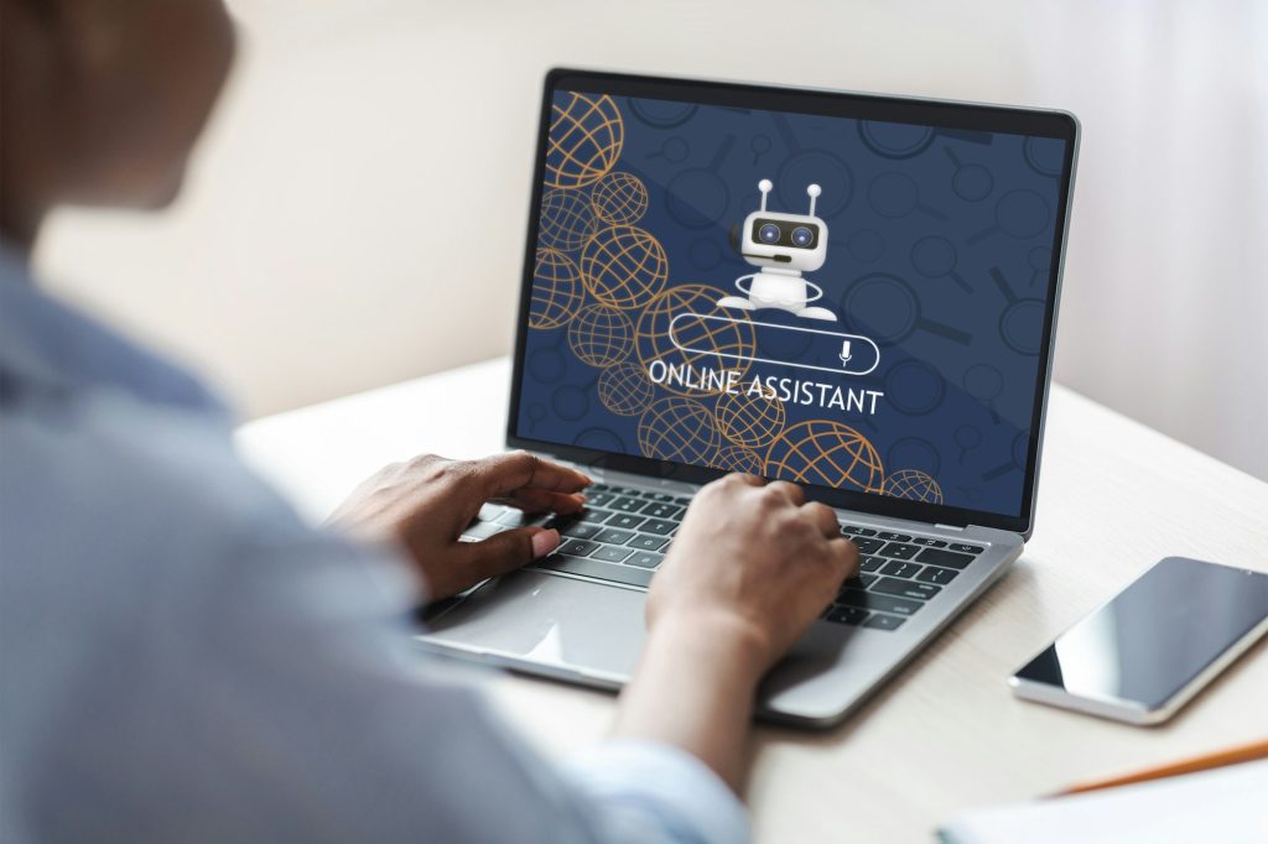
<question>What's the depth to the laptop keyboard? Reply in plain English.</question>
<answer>In camera coordinates, the laptop keyboard has a depth of 1.114 m.</answer>
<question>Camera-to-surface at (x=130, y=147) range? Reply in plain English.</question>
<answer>From the viewpoint of this photo, the surface at (x=130, y=147) is 0.764 m away.</answer>
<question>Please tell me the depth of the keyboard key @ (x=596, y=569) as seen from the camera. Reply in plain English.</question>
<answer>The estimated depth of the keyboard key @ (x=596, y=569) from the camera is 1.056 m.</answer>
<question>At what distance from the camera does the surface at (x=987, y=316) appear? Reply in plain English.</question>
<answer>The camera sees the surface at (x=987, y=316) at a depth of 1.102 m.</answer>
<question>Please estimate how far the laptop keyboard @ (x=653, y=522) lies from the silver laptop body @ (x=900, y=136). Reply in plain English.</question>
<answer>The real-world distance between the laptop keyboard @ (x=653, y=522) and the silver laptop body @ (x=900, y=136) is approximately 0.236 m.</answer>
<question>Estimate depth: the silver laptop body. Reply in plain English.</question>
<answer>The range from the camera to the silver laptop body is 1.121 m.</answer>
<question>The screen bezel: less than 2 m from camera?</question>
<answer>Yep.</answer>
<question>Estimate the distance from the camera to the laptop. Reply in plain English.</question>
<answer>The picture puts the laptop at a depth of 1.147 m.</answer>
